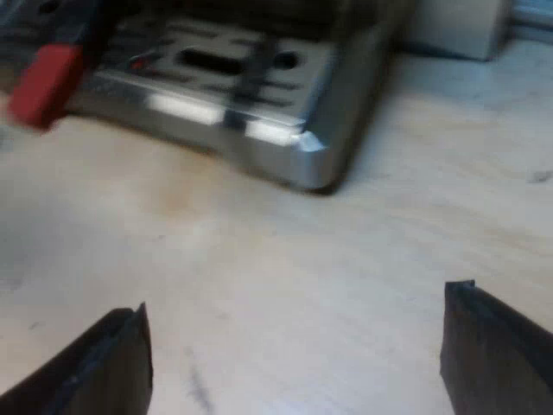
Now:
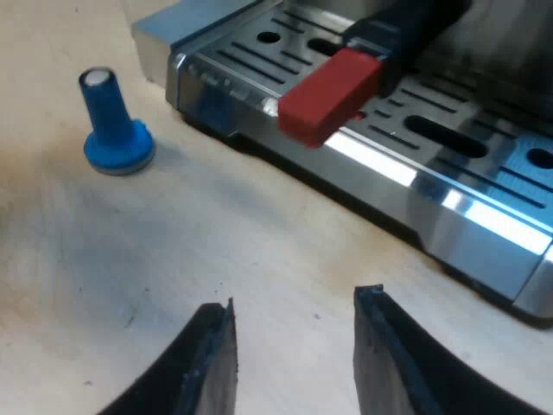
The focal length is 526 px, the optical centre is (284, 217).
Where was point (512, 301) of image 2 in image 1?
[296, 182]
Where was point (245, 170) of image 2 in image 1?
[73, 136]
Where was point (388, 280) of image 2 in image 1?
[207, 195]
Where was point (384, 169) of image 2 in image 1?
[168, 108]
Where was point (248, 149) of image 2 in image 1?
[70, 115]
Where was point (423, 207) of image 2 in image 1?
[208, 131]
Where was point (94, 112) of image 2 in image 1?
out of view
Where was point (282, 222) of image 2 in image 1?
[114, 174]
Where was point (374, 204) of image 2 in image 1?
[176, 137]
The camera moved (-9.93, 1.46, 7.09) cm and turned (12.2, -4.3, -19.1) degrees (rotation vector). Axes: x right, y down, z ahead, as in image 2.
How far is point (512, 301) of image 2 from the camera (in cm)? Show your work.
Match in image 1: (296, 182)
Lens distortion: small
With the camera's turn undone = (296, 182) rotated by (-12.2, 4.3, 19.1) degrees = (328, 305)
Parallax in x = 328 - 512 = -184 px
Pixels from centre = 328 - 284 = 44 px
Depth = (focal length * move right - pixels from centre * move ahead) / parallax = (526 * (-9.93) - 44 * 7.09) / (-184) = (-5223.18 - 311.96) / (-184) = -5535.14 / (-184) = 30.1 cm
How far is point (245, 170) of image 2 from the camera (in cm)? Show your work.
Match in image 1: (73, 136)
Lens distortion: small
With the camera's turn undone = (73, 136) rotated by (-12.2, 4.3, 19.1) degrees = (139, 192)
Parallax in x = 139 - 245 = -106 px
Pixels from centre = 139 - 284 = -145 px
Depth = (focal length * move right - pixels from centre * move ahead) / parallax = (526 * (-9.93) - (-145) * 7.09) / (-106) = (-5223.18 - (-1028.05)) / (-106) = -4195.13 / (-106) = 39.6 cm
